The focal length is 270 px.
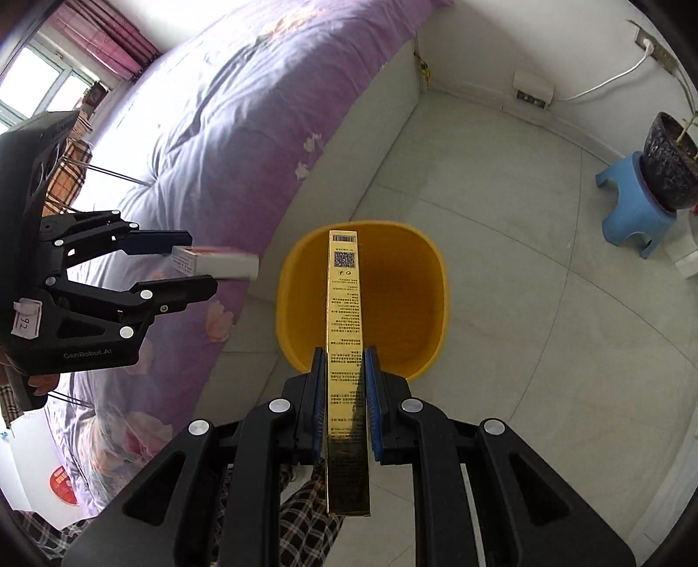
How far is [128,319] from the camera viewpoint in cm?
9.5

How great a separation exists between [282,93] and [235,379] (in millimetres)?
615

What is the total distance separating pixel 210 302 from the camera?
1.155ft

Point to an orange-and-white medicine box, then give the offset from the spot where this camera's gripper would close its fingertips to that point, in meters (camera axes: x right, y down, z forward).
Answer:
(218, 261), offset (-0.085, -0.053, 0.029)

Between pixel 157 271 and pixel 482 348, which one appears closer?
pixel 157 271

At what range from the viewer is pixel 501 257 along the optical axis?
64.0cm

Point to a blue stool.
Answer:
(632, 213)

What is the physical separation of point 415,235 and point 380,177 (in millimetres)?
530

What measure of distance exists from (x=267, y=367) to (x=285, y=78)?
690 millimetres

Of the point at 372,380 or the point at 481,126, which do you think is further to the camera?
the point at 481,126

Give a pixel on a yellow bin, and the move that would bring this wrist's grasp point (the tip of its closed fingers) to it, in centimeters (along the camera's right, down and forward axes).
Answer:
(392, 340), offset (8.8, 7.0, 39.5)

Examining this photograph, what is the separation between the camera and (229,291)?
0.376 m

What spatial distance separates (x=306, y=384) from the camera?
92mm

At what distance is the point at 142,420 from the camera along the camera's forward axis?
1.029 feet

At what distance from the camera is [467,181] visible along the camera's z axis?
70.9cm

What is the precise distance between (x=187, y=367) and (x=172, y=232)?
0.284m

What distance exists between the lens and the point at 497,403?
1.851ft

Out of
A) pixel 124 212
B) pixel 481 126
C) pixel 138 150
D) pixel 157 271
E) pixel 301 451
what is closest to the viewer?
pixel 301 451

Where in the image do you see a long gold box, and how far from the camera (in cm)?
(344,331), 12.5 cm

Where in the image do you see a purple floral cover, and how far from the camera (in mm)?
(244, 113), 318 mm

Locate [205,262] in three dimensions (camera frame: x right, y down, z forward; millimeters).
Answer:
(-89, -16, 152)

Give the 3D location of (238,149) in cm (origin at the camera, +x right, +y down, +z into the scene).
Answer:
(-15.6, -19.5, 32.3)
